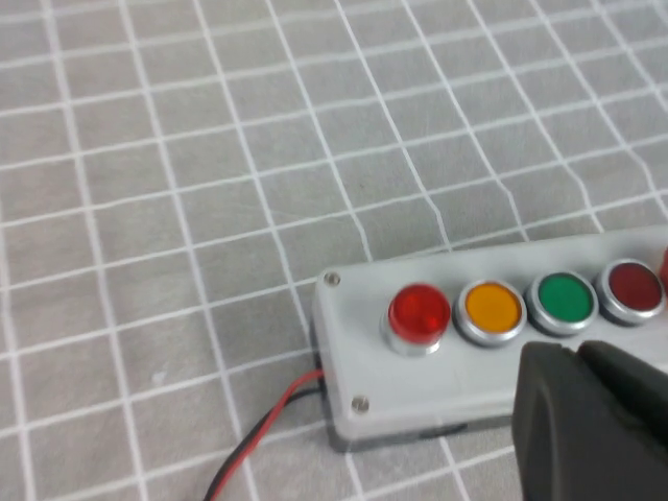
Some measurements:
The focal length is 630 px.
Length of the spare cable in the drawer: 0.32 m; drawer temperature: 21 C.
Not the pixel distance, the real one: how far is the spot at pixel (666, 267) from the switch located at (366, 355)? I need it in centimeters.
13.5 centimeters

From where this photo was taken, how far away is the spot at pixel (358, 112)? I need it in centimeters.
40.8 centimeters

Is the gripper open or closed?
It can't be told from this view, as only a dark part at the lower right is visible.

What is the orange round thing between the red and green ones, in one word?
Button

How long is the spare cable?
The spare cable is 0.32 m long.

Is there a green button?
Yes, there is.

